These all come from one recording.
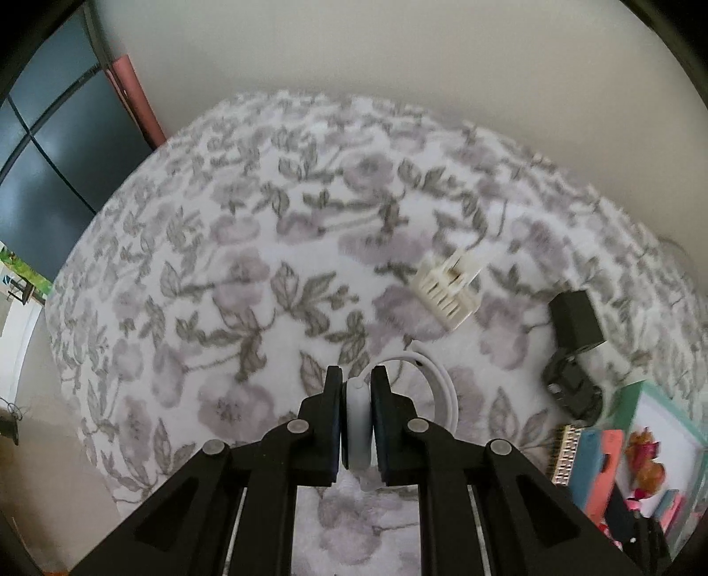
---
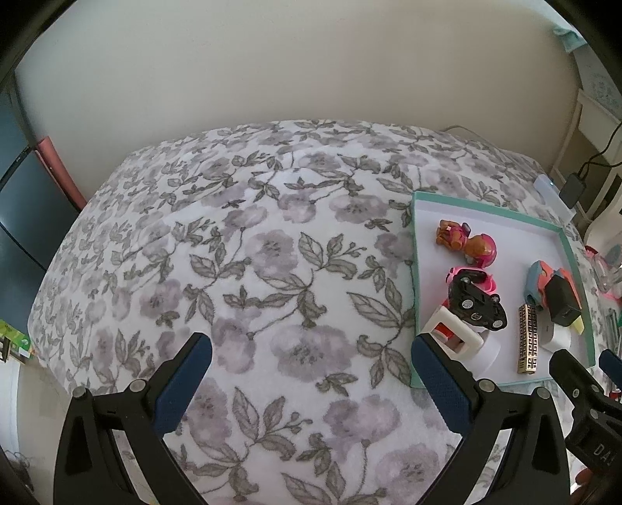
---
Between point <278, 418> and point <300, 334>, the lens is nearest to point <278, 418>.
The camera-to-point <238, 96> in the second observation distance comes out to 48.0 cm.
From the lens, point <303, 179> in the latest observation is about 36.0 cm away.
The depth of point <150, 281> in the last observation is 29.1 cm.
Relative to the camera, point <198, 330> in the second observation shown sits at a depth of 24.5 cm.
